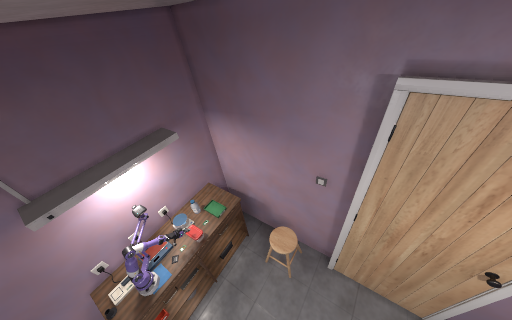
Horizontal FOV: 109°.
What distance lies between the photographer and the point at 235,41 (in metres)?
1.180

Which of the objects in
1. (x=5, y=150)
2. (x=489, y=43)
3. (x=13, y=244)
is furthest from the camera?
(x=13, y=244)

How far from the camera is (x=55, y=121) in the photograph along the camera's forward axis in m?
0.996

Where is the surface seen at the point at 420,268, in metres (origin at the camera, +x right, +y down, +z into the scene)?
(1.185, 0.782, 1.318)

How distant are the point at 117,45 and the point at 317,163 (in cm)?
153.5

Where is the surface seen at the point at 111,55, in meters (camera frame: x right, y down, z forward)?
(-0.878, -0.635, 1.111)

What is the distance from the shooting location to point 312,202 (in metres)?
1.719

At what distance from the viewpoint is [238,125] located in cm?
165.1

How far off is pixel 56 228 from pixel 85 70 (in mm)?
973

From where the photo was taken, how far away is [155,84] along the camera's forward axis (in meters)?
1.370

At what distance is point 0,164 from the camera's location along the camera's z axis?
2.903ft

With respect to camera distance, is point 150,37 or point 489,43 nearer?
point 489,43

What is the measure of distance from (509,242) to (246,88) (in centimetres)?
167.1

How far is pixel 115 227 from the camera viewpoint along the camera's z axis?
142.8 cm

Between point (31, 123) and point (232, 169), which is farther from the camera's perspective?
point (232, 169)

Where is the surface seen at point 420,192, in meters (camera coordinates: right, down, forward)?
(0.890, 0.176, 0.989)

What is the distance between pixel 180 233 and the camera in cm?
144.7

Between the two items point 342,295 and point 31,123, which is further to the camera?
point 342,295

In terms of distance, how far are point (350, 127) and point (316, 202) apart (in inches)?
32.73

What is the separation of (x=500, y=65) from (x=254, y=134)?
1307mm

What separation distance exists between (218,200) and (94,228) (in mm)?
993

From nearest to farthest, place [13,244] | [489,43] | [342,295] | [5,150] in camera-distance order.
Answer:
[489,43] < [5,150] < [13,244] < [342,295]

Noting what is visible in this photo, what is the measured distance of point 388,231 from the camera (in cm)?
127.6
